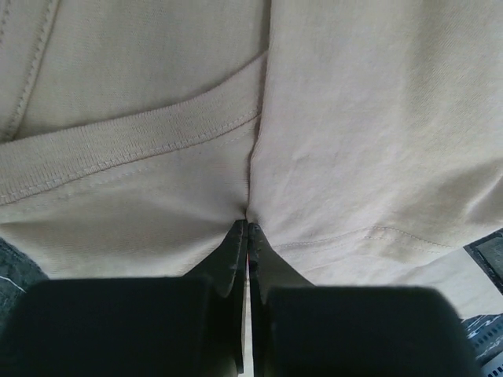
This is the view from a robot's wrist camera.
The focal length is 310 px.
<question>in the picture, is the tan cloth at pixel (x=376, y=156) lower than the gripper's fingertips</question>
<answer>No.</answer>
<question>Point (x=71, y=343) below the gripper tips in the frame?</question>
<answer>Yes.</answer>
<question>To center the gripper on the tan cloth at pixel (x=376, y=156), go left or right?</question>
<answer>Right.</answer>
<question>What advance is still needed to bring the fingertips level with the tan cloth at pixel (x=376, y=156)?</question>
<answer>~1.1 inches.</answer>
